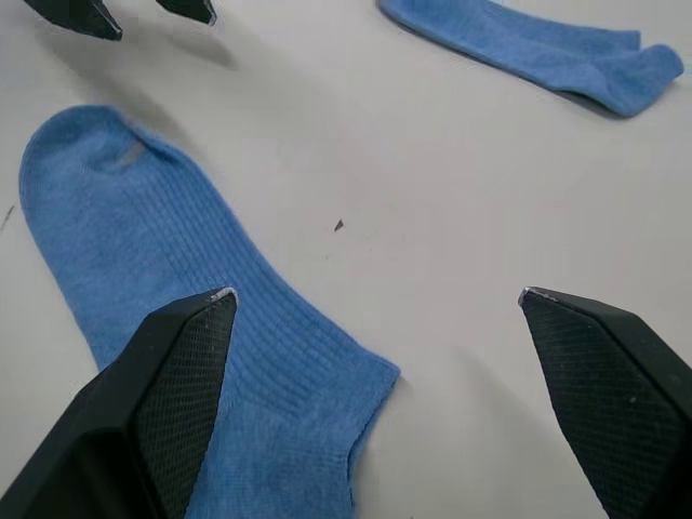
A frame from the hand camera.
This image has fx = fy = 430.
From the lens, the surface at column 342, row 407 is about 15.4 cm away.
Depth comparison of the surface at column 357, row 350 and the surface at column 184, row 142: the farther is the surface at column 184, row 142.
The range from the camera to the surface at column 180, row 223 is 19.5 cm.
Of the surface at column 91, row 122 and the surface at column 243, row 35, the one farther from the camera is the surface at column 243, row 35.
